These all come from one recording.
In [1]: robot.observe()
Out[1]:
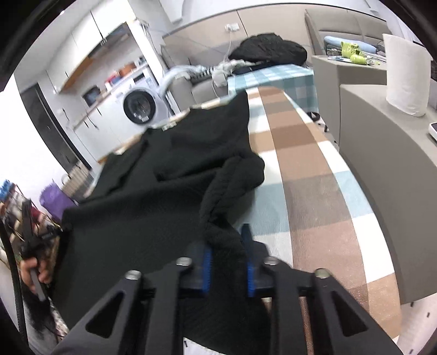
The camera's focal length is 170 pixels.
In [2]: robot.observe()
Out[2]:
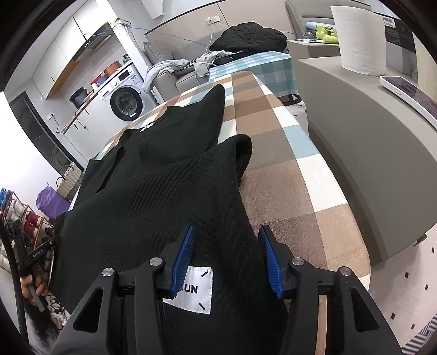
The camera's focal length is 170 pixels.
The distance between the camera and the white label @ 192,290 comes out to 11.4 centimeters.
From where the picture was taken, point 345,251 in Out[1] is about 11.6 centimeters away.
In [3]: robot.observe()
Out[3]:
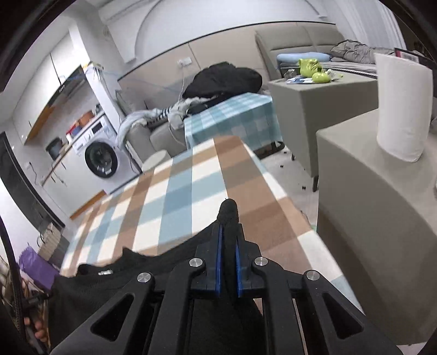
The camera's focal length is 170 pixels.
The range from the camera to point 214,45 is 194.1 centimeters.
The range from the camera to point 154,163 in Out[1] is 34.8 centimeters.
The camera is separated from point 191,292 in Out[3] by 6.2 centimeters.
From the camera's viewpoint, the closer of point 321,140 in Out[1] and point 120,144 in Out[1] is point 321,140 in Out[1].
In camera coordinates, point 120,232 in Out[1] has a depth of 23.2 centimeters.
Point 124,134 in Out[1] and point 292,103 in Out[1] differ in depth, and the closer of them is point 292,103 in Out[1].
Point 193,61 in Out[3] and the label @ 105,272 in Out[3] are 279.6 centimeters apart.
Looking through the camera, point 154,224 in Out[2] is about 15.6 centimeters away.
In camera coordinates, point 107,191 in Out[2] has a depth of 19.5 centimeters.
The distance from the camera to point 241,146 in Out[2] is 18.0 centimeters.
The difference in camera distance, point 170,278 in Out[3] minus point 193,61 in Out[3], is -196.8 centimeters.
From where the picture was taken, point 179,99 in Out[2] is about 52.9 centimeters away.
